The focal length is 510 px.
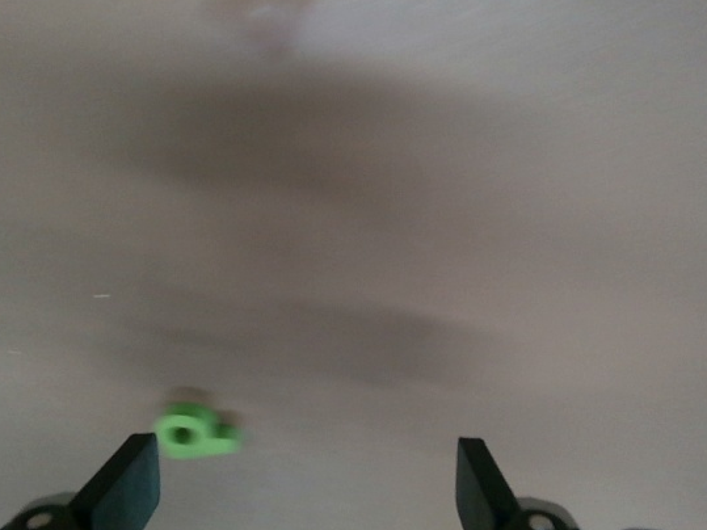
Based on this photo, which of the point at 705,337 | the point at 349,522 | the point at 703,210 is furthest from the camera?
the point at 349,522

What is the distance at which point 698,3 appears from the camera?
0.15 meters

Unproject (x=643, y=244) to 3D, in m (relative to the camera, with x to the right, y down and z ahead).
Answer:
(0.107, -0.007, 0.187)

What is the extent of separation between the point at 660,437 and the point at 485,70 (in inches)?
6.98

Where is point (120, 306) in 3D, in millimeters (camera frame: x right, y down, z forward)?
(-93, 17, 201)

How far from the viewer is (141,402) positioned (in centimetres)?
22.0

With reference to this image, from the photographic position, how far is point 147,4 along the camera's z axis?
6.15 inches

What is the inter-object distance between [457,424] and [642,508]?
10.4cm

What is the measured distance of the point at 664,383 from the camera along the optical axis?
212 millimetres

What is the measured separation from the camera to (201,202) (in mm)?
183

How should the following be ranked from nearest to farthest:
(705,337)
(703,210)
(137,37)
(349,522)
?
(137,37) → (703,210) → (705,337) → (349,522)

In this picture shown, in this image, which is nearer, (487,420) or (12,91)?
(12,91)

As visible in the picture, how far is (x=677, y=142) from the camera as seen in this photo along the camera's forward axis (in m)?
0.17

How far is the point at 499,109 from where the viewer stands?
168mm

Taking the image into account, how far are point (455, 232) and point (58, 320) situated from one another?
0.533 ft

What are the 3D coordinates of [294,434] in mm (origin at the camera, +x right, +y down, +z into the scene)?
(-26, 76, 226)

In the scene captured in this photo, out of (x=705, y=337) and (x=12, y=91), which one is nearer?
(x=12, y=91)

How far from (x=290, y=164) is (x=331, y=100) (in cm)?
2.6

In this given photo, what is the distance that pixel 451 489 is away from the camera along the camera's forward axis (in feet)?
0.78

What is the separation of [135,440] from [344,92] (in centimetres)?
12.4

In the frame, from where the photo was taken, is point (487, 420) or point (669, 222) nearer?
point (669, 222)

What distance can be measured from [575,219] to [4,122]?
203mm

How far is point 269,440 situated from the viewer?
22.8 cm
